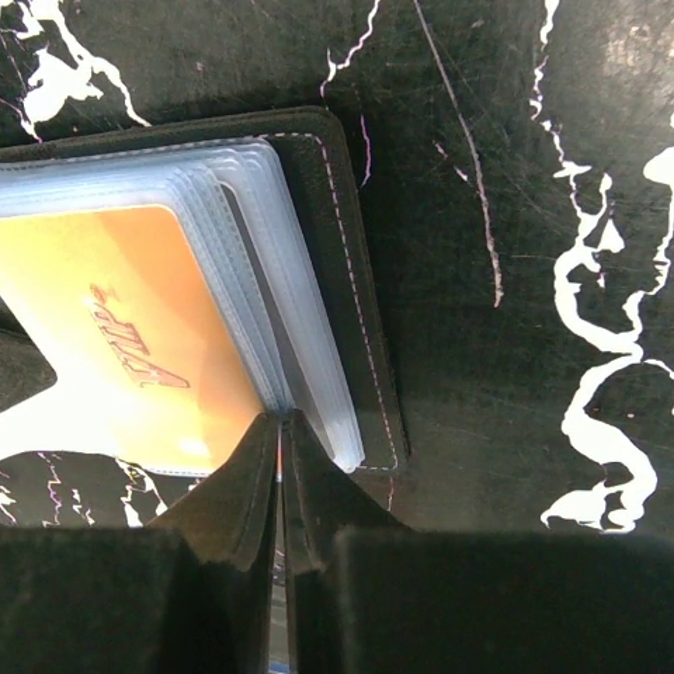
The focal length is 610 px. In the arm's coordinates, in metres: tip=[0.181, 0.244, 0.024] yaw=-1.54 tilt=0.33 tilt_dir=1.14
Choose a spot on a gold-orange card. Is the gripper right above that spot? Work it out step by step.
Gold-orange card: at (150, 400)
Where the gripper would land: (293, 384)
Error right in the picture ≈ -0.034 m
Error up in the picture ≈ -0.001 m
Picture right, in the arm's axes = (cos(yaw), sin(yaw)) = (cos(-1.54), sin(-1.54)) = (0.031, -1.000)
Picture up, in the arm's axes = (-sin(yaw), cos(yaw)) = (1.000, 0.031)
Move = error right · picture right + error up · picture up = -0.034 · (0.031, -1.000) + (-0.001) · (1.000, 0.031) = (-0.002, 0.034) m
Target = tip + move = (0.181, 0.244) + (-0.002, 0.034) = (0.179, 0.278) m
Length of the move = √((-0.002)² + 0.034²) = 0.034 m
Lined up (within 0.02 m)? 0.034 ≥ 0.02, so no
